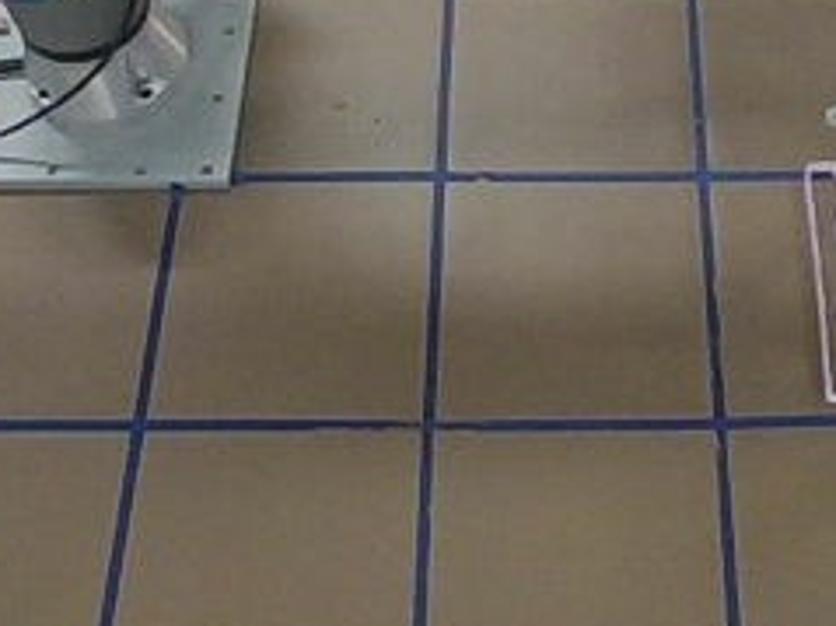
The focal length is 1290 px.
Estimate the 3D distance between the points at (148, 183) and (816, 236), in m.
0.607
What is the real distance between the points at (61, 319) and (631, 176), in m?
0.516
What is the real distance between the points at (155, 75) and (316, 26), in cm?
17.2
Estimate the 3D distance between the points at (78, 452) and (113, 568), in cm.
10.5
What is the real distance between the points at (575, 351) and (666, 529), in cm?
17.0
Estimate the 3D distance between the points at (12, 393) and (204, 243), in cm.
20.2
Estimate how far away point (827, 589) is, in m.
0.995
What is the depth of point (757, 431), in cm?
105.7
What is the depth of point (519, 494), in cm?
103.4
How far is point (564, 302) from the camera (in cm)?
111.9
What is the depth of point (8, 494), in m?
1.034
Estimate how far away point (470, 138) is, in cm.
120.1
